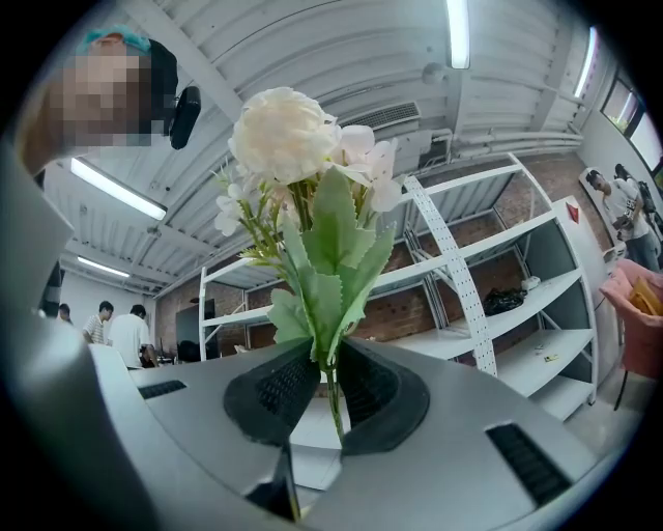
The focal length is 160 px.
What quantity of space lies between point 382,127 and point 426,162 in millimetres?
802

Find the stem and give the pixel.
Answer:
[334,402]

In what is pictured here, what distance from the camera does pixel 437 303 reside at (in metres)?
1.11

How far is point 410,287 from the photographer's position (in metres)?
1.28

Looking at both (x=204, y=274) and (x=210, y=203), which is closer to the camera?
(x=204, y=274)

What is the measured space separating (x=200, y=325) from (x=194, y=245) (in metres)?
1.76

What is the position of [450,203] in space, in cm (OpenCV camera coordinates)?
(89.8, -44.9, 98.6)

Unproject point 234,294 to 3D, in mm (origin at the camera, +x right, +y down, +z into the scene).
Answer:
(-1364, 437, 1975)

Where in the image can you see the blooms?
(284, 135)

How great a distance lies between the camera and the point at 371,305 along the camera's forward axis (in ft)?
4.42

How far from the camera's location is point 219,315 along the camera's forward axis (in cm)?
197.6

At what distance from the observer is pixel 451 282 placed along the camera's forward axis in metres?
0.71

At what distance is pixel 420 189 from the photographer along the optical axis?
0.83m

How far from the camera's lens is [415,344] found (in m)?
0.81

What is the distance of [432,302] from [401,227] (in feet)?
2.18

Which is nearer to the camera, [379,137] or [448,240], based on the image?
[448,240]

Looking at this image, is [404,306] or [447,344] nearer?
[447,344]

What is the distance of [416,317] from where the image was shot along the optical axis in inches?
47.01

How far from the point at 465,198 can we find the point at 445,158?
0.77 metres
